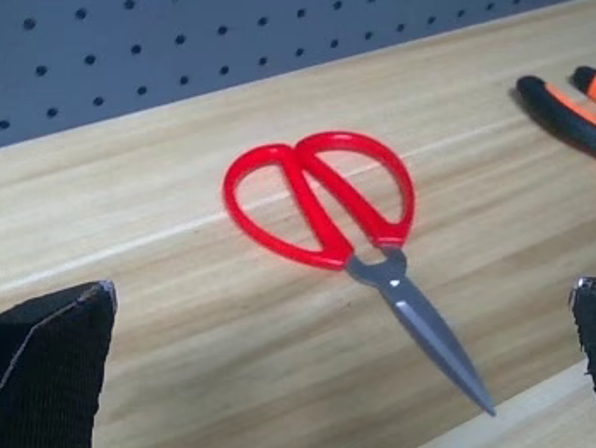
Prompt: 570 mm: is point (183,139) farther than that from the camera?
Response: No

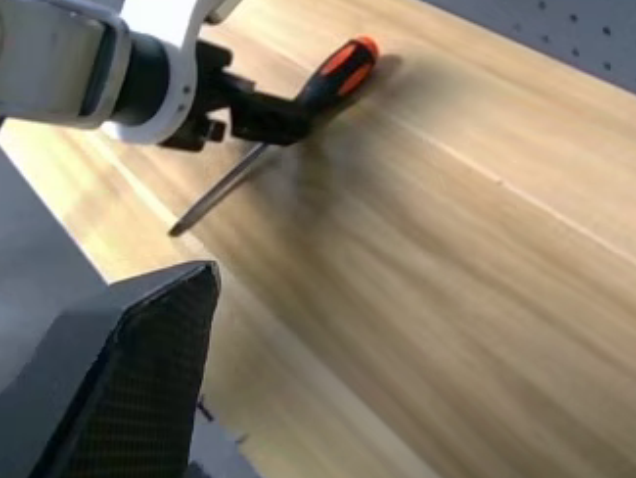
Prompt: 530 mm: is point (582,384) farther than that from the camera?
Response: No

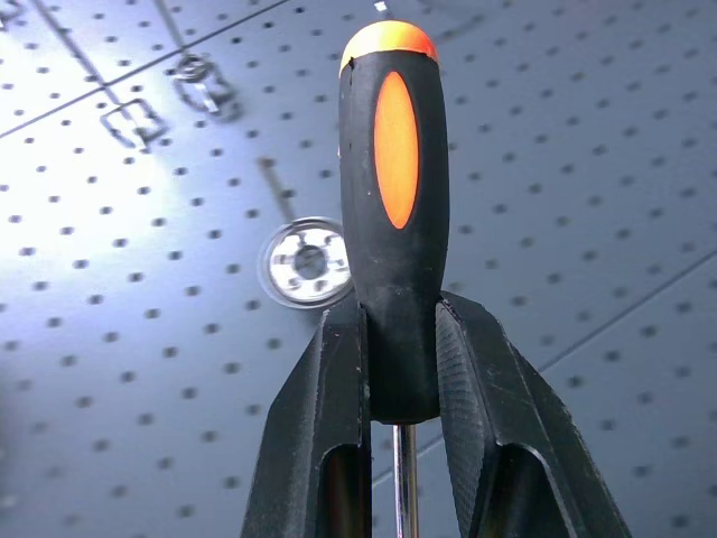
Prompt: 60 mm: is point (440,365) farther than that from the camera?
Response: Yes

